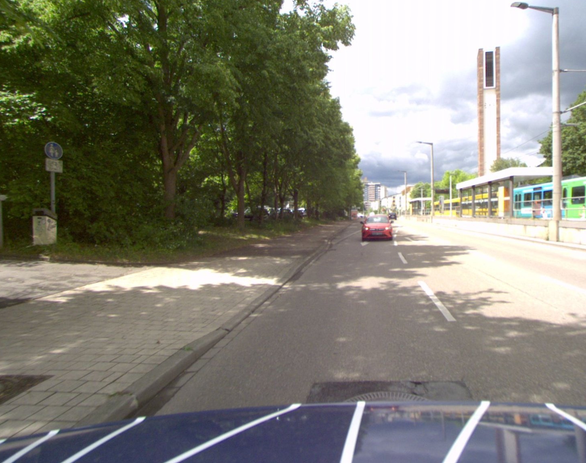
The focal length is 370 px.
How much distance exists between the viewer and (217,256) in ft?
45.1

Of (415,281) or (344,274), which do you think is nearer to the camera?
(415,281)

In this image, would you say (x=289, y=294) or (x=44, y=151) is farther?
(x=44, y=151)

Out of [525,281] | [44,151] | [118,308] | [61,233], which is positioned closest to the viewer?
[118,308]

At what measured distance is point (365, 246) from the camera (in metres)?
16.7

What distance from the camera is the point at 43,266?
9890mm

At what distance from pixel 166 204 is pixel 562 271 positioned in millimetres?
12456

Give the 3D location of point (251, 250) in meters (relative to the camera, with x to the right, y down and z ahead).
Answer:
(-1.52, 0.77, 15.85)

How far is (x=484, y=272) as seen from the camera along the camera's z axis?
8748 millimetres

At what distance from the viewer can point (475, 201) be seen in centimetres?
2457

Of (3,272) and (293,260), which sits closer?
(3,272)

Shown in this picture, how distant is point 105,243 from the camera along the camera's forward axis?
1255cm

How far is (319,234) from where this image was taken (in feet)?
88.1

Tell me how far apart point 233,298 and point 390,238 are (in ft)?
48.7

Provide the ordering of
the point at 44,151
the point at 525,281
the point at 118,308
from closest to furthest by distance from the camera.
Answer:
1. the point at 118,308
2. the point at 525,281
3. the point at 44,151

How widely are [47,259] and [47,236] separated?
547 mm

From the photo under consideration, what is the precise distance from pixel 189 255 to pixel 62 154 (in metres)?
4.33

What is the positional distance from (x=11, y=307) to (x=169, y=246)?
6094mm

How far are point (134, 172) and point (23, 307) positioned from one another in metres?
7.12

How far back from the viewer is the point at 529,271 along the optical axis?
8.51 m

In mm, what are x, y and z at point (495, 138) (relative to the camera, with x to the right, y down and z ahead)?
(42273, -19183, 69041)

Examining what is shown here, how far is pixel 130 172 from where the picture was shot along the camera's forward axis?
511 inches

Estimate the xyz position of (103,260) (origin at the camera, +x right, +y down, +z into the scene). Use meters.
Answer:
(-4.63, 0.71, 10.52)
